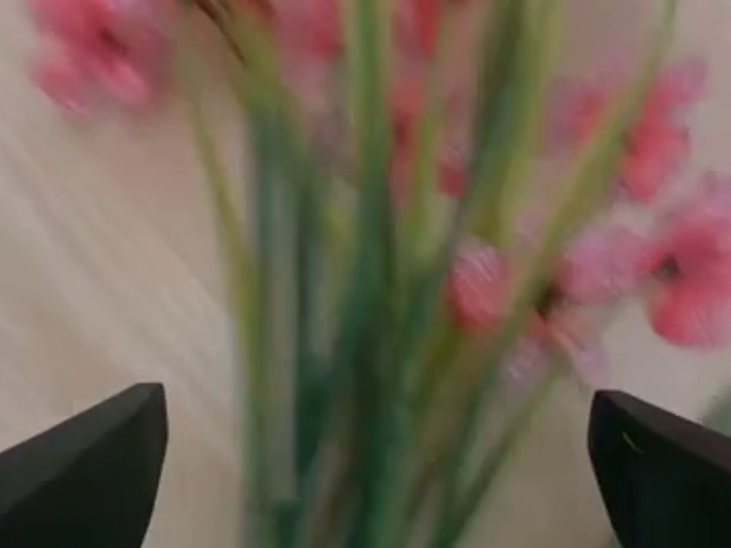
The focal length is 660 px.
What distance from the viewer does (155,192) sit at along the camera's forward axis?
0.16 metres

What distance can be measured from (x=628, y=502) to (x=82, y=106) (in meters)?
0.15

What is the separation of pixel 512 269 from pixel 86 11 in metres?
0.11

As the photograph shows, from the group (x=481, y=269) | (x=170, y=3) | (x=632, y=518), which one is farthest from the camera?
(x=170, y=3)

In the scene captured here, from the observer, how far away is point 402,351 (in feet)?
0.45

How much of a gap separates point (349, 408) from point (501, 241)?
1.88 inches

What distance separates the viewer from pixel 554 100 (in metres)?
0.15

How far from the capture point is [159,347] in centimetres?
14.9

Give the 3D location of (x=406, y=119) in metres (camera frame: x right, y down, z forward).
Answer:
(0.008, -0.033, 0.143)

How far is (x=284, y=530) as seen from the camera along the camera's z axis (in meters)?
0.14

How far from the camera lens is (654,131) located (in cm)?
15.1

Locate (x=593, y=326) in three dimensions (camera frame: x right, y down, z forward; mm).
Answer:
(48, 11, 144)

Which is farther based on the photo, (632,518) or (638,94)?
(638,94)

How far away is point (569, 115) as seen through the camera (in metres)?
0.15

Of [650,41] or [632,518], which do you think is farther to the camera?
[650,41]

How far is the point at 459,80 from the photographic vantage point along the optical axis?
0.14 metres

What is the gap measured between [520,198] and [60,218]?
0.357 feet

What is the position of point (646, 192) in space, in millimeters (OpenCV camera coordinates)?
(61, -18, 148)

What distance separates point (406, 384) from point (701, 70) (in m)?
0.10

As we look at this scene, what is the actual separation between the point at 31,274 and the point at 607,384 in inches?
5.32

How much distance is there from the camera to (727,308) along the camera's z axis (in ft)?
0.47

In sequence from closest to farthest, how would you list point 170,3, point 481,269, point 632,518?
point 632,518
point 481,269
point 170,3
